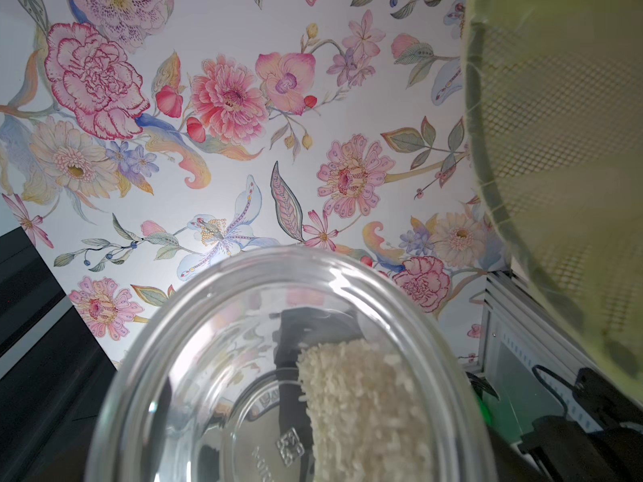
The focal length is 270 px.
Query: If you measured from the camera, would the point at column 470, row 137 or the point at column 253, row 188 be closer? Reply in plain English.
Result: That's the point at column 470, row 137.
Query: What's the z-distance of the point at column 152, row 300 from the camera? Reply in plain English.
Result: Maybe 22.8 in.
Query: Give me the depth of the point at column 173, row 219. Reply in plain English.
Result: The point at column 173, row 219 sits about 20.0 in away.
